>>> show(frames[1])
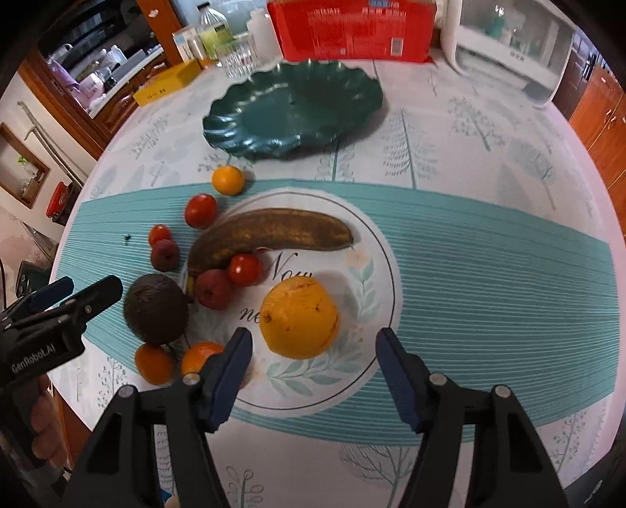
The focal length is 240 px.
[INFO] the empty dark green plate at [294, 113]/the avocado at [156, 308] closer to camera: avocado
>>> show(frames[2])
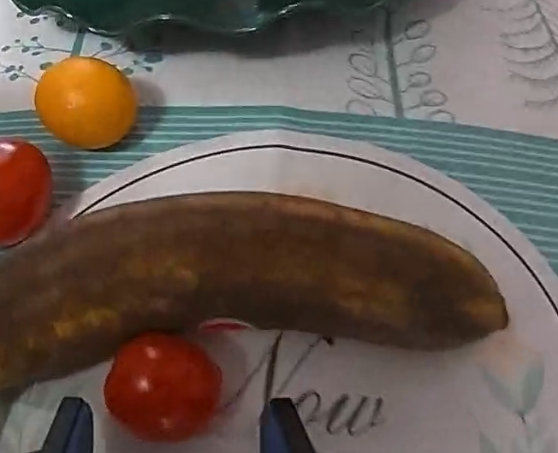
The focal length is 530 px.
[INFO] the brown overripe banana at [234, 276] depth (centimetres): 12
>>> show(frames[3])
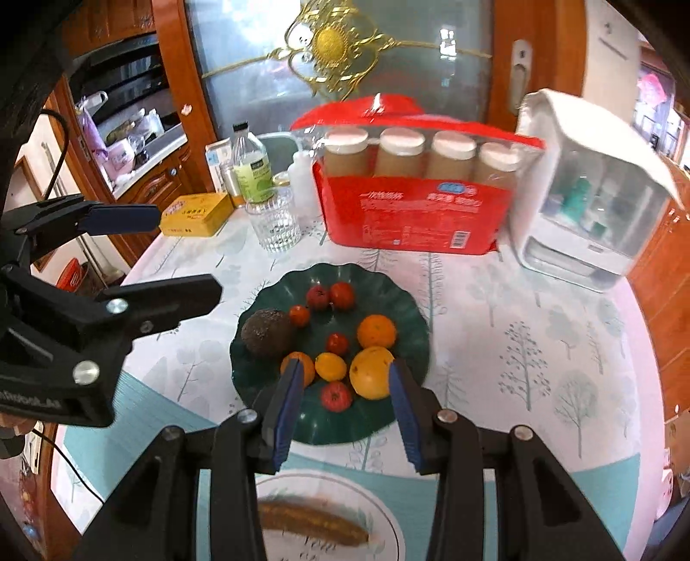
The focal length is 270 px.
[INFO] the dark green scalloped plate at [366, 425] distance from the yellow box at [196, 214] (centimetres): 51
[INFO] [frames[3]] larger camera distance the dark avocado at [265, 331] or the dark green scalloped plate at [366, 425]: dark avocado
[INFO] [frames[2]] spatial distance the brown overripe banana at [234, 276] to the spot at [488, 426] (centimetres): 8
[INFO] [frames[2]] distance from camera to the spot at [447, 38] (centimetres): 20
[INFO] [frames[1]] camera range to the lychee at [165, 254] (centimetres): 20
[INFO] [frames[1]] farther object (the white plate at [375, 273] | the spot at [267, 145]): spot at [267, 145]
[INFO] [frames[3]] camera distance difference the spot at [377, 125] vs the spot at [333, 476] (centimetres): 4
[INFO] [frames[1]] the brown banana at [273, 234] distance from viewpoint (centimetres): 18
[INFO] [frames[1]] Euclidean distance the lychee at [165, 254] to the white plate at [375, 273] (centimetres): 19
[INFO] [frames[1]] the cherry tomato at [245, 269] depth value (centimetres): 18
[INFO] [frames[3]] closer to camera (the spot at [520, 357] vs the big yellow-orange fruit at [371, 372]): big yellow-orange fruit at [371, 372]
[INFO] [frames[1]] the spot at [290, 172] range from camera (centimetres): 23
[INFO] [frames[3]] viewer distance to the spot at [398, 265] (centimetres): 40
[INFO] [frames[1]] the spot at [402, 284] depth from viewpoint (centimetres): 18
